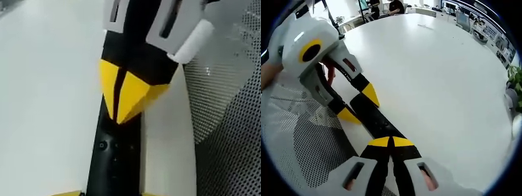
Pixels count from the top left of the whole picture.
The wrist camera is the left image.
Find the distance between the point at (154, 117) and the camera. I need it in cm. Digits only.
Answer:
16.4
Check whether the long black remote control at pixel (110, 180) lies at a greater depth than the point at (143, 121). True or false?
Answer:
false
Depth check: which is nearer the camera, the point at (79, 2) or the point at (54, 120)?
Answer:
point at (54, 120)
